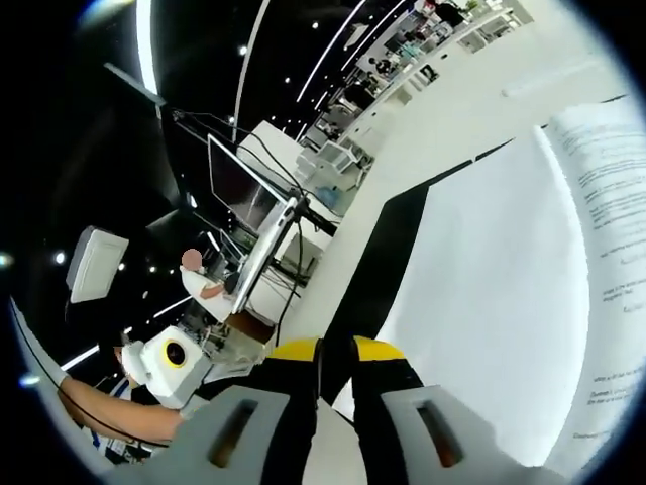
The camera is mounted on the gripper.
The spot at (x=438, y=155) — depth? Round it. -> ~30 cm
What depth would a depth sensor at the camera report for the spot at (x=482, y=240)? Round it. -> ~15 cm
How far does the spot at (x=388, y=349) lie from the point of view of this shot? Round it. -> ~9 cm
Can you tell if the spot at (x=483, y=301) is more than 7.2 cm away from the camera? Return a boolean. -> true
